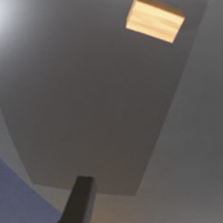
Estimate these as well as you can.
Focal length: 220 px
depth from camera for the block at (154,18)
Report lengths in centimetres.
About 14.6 centimetres
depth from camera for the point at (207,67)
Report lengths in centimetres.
About 19.3 centimetres
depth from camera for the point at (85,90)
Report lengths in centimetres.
About 22.6 centimetres
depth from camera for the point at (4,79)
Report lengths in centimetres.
About 22.5 centimetres
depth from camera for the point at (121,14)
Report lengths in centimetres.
About 16.5 centimetres
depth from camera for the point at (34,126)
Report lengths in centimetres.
About 27.8 centimetres
